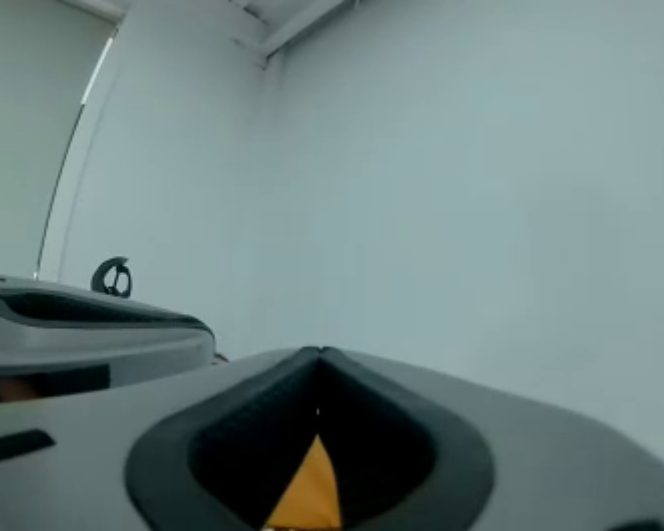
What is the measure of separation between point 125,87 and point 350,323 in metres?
1.609

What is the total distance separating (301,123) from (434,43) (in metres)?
0.825

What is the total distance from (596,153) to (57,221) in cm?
209.0

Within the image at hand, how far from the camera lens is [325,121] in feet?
4.749

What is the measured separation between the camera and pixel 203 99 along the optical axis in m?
1.485

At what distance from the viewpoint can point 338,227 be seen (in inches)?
50.74

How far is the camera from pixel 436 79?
104.8 cm

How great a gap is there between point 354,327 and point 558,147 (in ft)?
3.016

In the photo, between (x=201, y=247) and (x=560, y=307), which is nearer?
(x=560, y=307)

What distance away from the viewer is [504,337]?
2.644 feet

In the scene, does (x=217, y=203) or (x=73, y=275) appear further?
(x=217, y=203)

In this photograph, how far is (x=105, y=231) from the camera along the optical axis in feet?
4.081

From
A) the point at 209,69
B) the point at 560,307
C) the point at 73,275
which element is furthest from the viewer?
the point at 209,69

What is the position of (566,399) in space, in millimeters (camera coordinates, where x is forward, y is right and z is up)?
(669, 598, -369)

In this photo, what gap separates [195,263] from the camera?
1529mm

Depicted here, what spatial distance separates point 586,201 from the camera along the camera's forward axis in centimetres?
69.2

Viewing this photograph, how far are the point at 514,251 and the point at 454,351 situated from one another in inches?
13.57

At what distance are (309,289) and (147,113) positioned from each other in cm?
124.5

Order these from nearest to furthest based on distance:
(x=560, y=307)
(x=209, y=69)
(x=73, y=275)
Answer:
(x=560, y=307), (x=73, y=275), (x=209, y=69)

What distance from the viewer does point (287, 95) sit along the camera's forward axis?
5.677 feet

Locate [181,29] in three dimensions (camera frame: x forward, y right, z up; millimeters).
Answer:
(1329, -899, 1366)

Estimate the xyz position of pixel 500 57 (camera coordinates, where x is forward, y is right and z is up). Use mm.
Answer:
(874, 640, 742)

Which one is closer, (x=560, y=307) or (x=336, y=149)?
(x=560, y=307)
